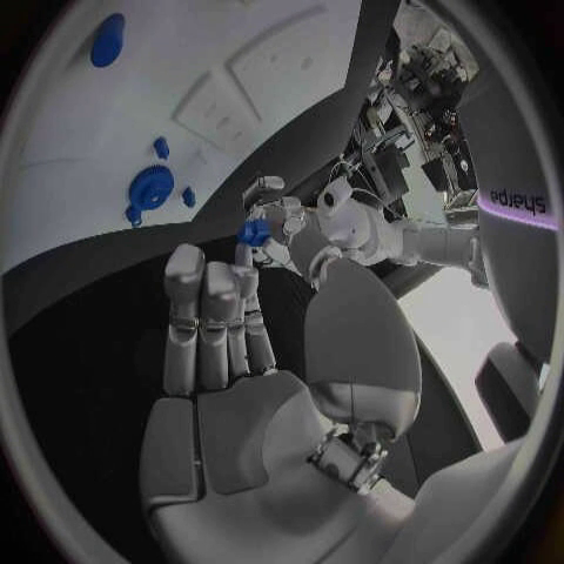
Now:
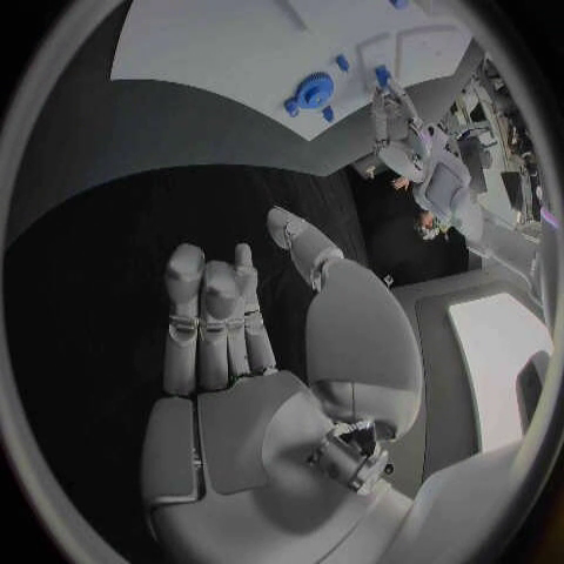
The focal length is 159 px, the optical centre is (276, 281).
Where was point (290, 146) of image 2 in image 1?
[172, 233]
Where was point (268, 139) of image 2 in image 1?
[139, 241]
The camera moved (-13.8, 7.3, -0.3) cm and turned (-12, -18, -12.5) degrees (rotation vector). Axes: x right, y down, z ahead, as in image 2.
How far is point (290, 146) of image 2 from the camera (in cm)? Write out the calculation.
Match in image 1: (172, 233)
Lens distortion: too large to triangulate
Estimated depth ≈ 34.0 cm
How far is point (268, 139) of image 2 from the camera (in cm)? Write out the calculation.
Match in image 1: (139, 241)
Lens distortion: too large to triangulate
Estimated depth ≈ 27.7 cm
